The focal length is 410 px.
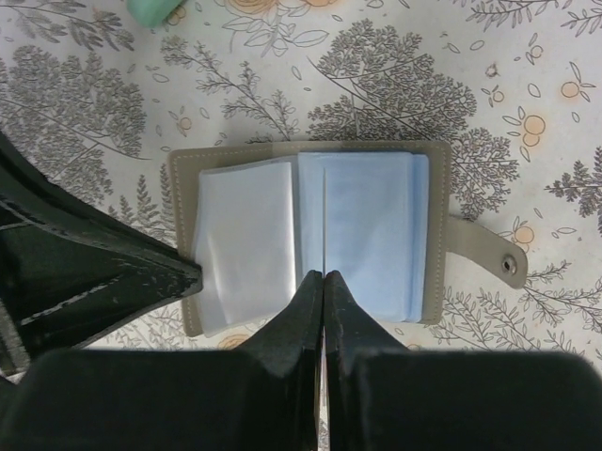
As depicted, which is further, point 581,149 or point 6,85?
point 6,85

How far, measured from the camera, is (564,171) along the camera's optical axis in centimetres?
20.9

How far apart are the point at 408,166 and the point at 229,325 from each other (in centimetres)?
12.9

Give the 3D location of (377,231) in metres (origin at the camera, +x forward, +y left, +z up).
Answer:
(0.225, -0.043, -0.003)

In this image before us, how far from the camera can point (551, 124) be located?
0.681ft

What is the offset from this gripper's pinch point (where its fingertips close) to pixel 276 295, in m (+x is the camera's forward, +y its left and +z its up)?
(0.079, 0.022, -0.019)

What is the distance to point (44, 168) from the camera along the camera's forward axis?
11.40 inches

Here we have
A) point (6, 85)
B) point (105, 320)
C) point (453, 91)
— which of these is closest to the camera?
point (105, 320)

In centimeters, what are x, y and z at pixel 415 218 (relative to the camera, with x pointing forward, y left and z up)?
(22.1, -6.3, 0.4)

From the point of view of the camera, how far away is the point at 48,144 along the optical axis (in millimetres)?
286

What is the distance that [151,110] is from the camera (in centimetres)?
26.3

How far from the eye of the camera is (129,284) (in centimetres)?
19.0

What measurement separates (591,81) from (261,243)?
192mm

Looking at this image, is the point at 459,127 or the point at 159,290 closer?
the point at 159,290

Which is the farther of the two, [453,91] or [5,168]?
[453,91]

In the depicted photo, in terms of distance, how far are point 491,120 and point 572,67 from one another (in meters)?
0.047

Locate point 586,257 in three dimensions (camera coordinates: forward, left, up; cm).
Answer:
(21.3, -15.7, -1.8)

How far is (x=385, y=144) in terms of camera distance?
0.230 meters

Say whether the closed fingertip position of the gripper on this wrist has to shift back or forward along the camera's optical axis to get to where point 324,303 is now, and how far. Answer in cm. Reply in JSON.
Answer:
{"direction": "back", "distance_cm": 4.1}

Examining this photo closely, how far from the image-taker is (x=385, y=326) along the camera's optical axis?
247 millimetres

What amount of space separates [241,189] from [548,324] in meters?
0.188

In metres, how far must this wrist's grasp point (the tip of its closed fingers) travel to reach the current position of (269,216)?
0.080

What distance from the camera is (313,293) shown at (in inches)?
4.56

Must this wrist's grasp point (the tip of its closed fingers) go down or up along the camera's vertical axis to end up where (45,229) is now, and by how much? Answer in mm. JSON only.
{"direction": "up", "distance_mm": 18}

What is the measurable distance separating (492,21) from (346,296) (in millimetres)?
182

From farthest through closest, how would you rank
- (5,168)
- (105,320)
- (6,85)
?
(6,85)
(105,320)
(5,168)

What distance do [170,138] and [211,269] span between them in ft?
0.322
